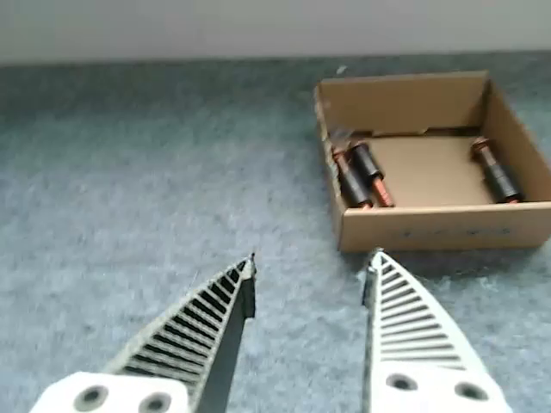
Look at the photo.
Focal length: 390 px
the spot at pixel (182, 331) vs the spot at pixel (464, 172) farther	The spot at pixel (464, 172).
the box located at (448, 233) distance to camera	0.268 meters.
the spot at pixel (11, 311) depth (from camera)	0.271 meters.
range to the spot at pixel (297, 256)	0.289 meters.
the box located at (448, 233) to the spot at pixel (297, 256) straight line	0.106 meters.
